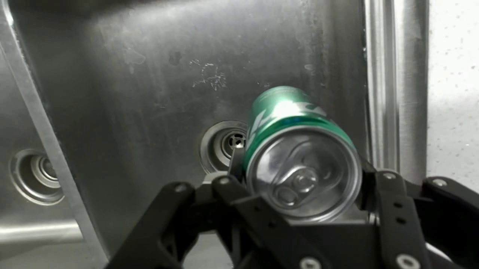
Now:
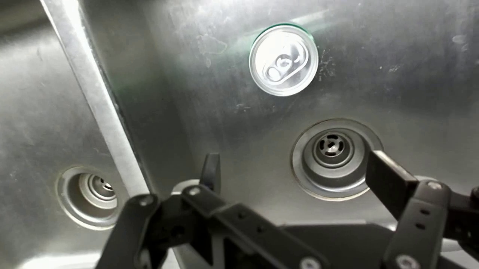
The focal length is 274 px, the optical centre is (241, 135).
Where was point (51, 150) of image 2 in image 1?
[6, 133]
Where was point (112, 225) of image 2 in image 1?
[56, 202]
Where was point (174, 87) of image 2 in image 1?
[106, 88]
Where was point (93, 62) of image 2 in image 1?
[25, 66]
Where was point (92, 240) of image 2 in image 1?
[39, 214]
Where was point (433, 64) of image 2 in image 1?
[294, 83]
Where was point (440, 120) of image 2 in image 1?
hidden
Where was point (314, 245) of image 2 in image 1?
on the gripper
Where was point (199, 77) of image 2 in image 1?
[125, 81]
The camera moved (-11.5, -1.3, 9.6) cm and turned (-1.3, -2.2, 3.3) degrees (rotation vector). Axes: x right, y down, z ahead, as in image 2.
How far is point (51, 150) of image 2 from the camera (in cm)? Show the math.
In image 1: (6, 133)
Lens distortion: small
Without the rotation = (6, 133) rotated by (1.3, 2.2, -3.3) degrees = (24, 140)
Parallax in x = 24 - 51 = -27 px
Pixels from centre = 24 - 241 = -217 px
Depth = (focal length × move right - pixels from centre × move ahead) / parallax = (274 × (-11.5) - (-217) × 9.6) / (-27) = (-3151 - (-2083.2)) / (-27) = -1067.8 / (-27) = 39.5 cm
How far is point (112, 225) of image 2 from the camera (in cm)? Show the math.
In image 1: (56, 202)
Lens distortion: small
Without the rotation = (56, 202) rotated by (1.3, 2.2, -3.3) degrees = (76, 204)
Parallax in x = 76 - 112 = -36 px
Pixels from centre = 76 - 241 = -165 px
Depth = (focal length × move right - pixels from centre × move ahead) / parallax = (274 × (-11.5) - (-165) × 9.6) / (-36) = (-3151 - (-1584)) / (-36) = -1567 / (-36) = 43.5 cm
